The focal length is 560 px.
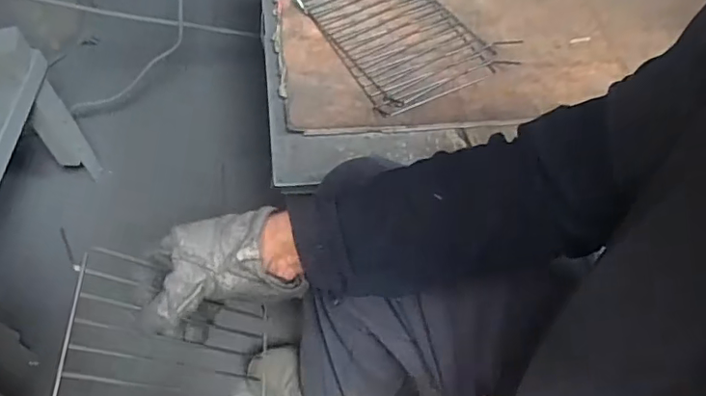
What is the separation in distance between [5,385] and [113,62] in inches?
32.19

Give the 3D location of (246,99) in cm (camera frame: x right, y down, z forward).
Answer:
(-27.1, -25.1, 141.4)

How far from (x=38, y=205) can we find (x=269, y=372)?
612 mm

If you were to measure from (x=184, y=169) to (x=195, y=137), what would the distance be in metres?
0.106

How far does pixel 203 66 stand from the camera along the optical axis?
1298mm

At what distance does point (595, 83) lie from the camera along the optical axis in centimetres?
79.9

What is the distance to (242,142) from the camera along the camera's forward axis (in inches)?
59.90

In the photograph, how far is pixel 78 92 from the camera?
1.443 meters

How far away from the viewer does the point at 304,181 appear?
0.694 meters

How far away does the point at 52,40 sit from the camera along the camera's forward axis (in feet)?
4.340

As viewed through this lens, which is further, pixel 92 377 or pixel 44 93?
pixel 44 93

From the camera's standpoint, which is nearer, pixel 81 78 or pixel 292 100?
pixel 292 100

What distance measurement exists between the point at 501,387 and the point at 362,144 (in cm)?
34.8

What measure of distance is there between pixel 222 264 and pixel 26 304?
80.4 cm

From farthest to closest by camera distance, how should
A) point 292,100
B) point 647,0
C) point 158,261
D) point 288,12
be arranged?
point 647,0 > point 288,12 > point 292,100 > point 158,261

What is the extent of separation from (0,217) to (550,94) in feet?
3.354

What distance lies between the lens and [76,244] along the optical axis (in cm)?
116.1

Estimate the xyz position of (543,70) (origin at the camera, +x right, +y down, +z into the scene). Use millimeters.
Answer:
(275, -184, 804)

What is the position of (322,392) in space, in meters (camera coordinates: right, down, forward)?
(-0.046, 0.294, 0.848)

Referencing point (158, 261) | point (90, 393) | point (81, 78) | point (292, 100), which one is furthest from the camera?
point (81, 78)

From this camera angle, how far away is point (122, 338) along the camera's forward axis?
668 mm

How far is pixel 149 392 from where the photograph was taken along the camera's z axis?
2.196ft

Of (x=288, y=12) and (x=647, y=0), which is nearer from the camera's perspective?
(x=288, y=12)
